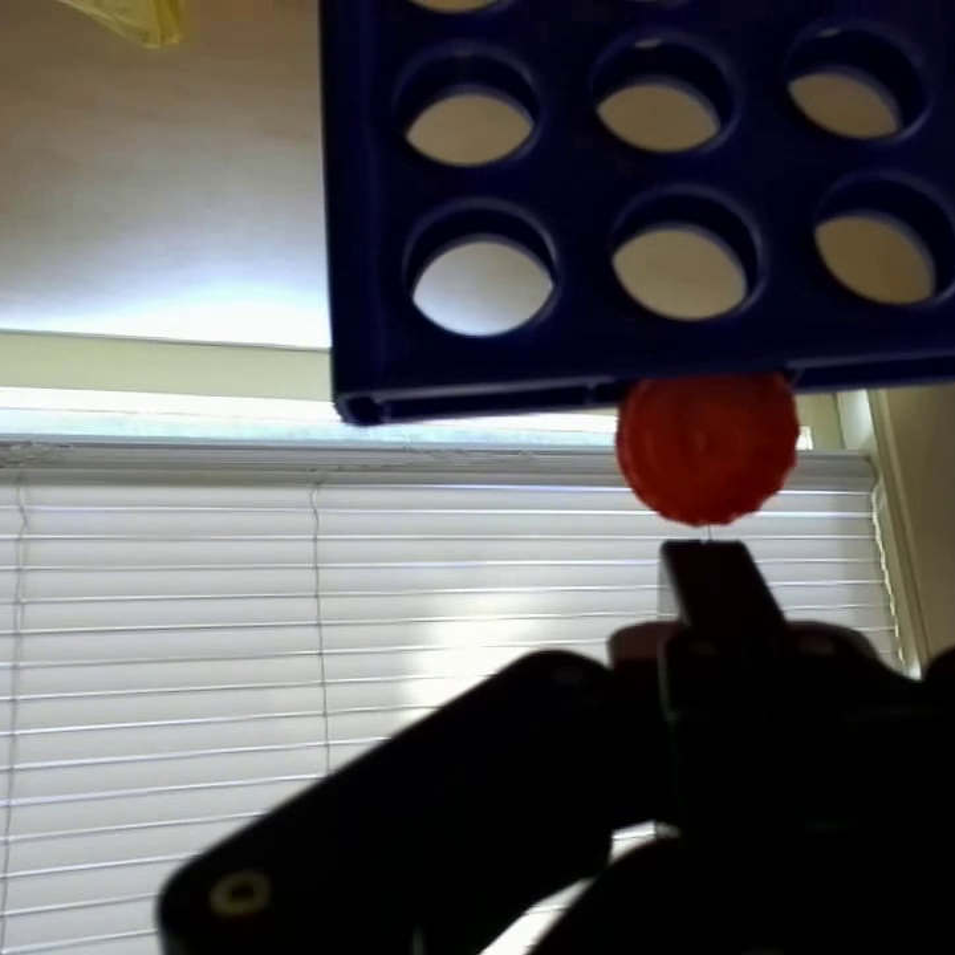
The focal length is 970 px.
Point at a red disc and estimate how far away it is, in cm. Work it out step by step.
Position in the image: (708, 429)
Endpoints: (617, 455), (794, 447)
Size in the image = sqrt((794 - 617)^2 + (455 - 447)^2) = 177 px
Actual size ≈ 2.9 cm
Distance from the camera = focal length * actual size / size in the image = 970 * 2.9 / 177 = 15.9 cm
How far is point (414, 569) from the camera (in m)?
0.742
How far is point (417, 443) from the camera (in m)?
0.771
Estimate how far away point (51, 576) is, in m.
0.659
